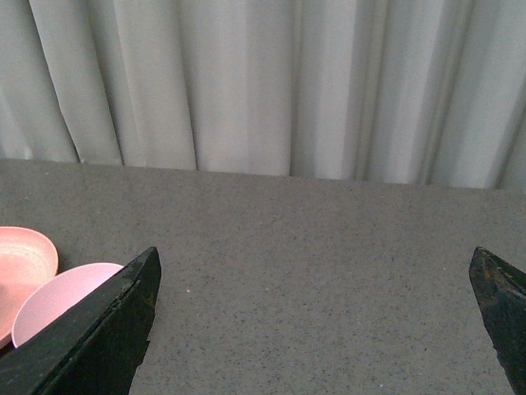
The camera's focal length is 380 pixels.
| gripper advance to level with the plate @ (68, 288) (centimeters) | 21.8 |
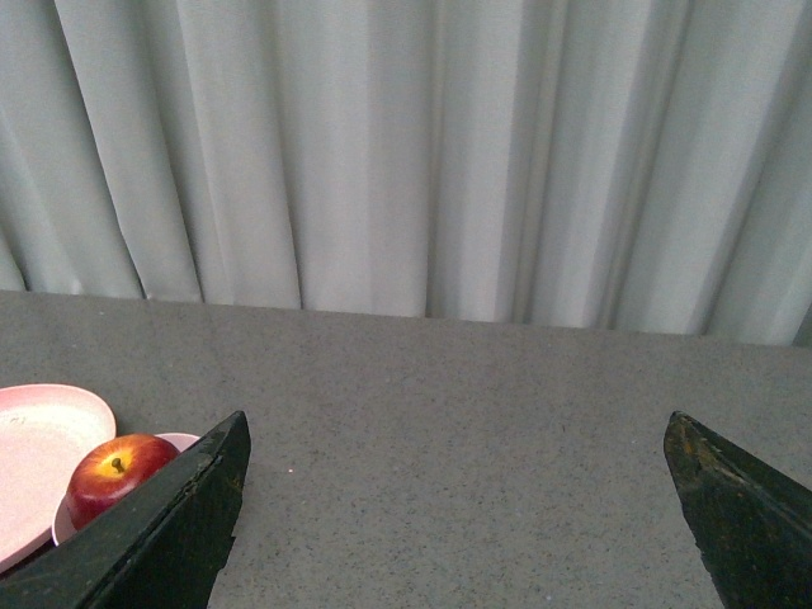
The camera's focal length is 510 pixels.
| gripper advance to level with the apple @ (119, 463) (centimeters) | 17.6 |
